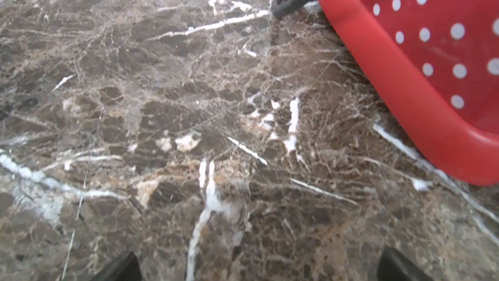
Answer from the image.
How much does the wrist need to advance for the fingertips to be even with the red white-dotted appliance?
4.9 cm.
You're looking through the wrist camera. How would you move to aim straight at the red white-dotted appliance?
Right 8.7 cm / up 8.0 cm.
